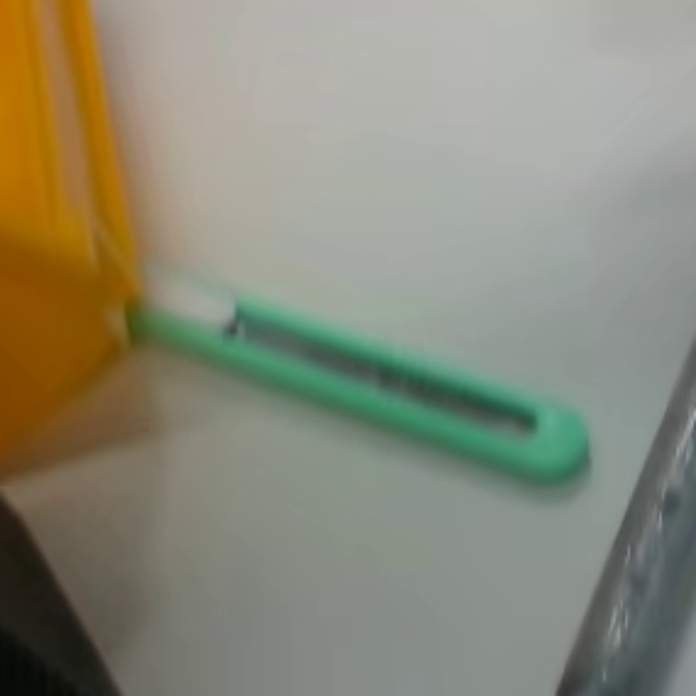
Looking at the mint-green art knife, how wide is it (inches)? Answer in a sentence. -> My estimate is 0.6 in.
